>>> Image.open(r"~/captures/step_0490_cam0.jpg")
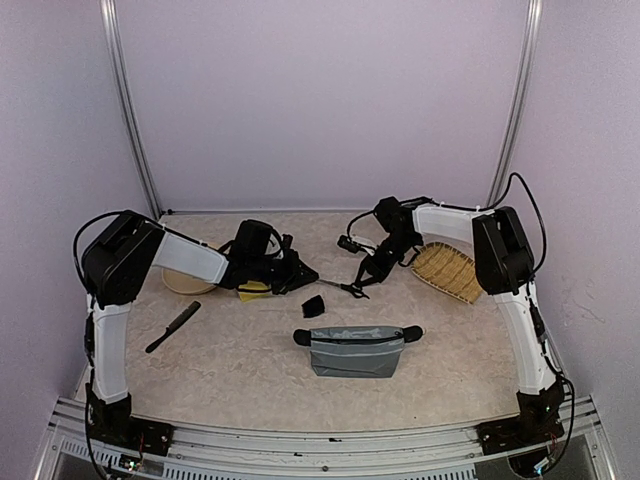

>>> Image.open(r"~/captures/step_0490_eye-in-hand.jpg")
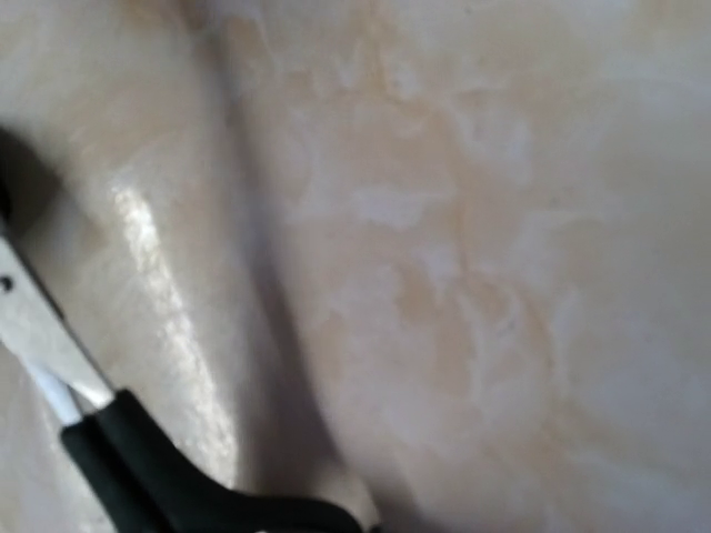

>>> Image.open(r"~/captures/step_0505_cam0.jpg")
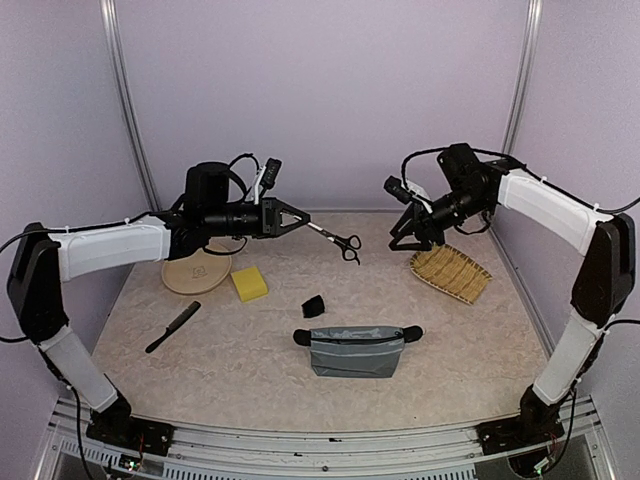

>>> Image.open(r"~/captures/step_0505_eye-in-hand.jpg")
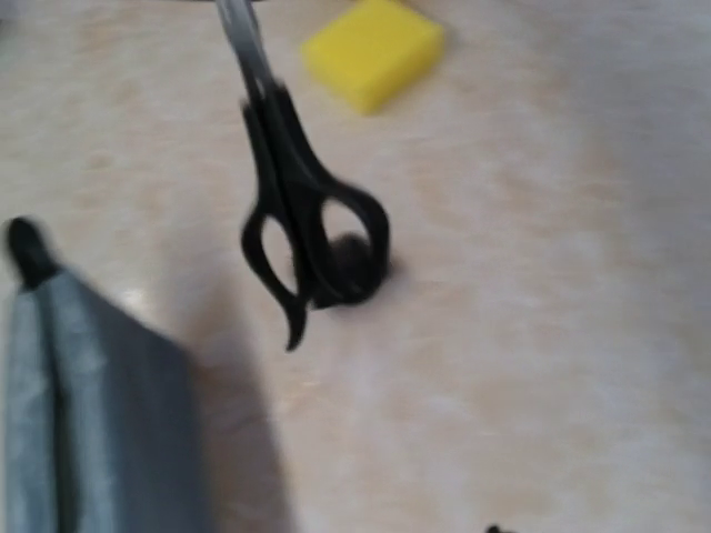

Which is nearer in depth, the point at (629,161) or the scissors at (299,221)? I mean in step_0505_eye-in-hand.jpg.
scissors at (299,221)
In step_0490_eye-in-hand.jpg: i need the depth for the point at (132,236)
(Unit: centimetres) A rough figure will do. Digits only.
12
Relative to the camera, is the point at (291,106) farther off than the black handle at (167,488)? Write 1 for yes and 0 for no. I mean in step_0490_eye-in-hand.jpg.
1
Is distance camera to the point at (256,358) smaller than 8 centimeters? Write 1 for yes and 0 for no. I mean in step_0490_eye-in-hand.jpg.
0
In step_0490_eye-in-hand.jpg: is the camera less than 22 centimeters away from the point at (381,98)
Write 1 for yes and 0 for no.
1
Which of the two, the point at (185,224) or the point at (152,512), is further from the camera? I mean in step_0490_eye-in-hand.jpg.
point at (185,224)
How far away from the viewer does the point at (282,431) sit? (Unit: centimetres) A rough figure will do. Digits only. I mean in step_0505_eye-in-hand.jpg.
32
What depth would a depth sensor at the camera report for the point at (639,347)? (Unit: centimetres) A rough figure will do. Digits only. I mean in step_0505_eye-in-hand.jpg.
31
